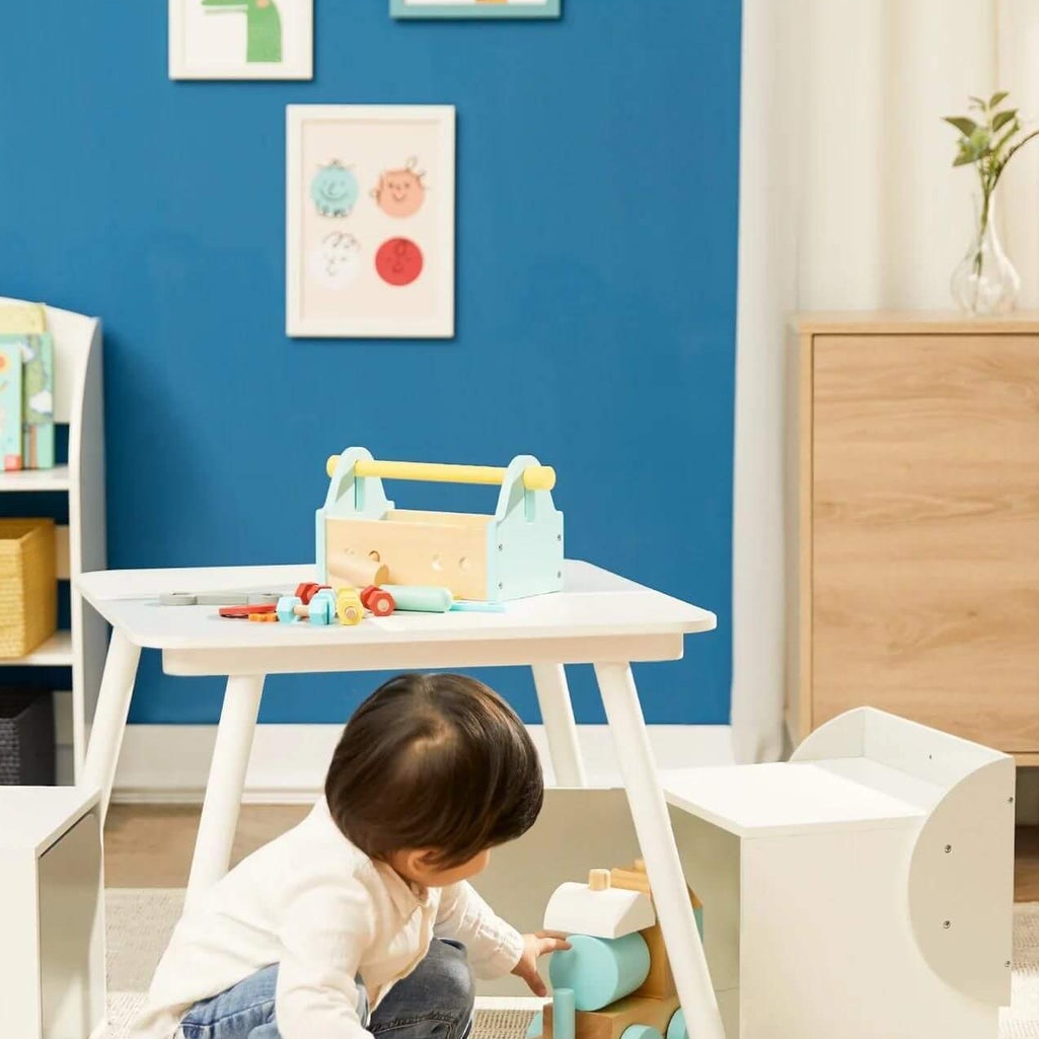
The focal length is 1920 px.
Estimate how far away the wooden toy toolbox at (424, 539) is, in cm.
205.3
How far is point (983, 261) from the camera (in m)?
3.078
